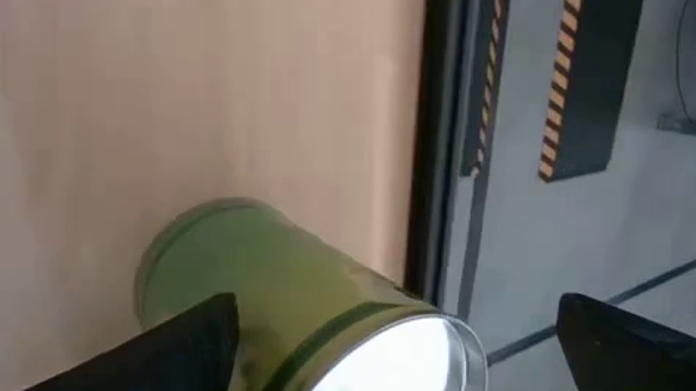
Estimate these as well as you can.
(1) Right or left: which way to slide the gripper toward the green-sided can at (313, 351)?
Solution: Left
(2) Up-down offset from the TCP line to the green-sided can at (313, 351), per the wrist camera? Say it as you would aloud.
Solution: Down five millimetres
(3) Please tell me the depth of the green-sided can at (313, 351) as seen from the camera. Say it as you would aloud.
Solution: One hundred four millimetres
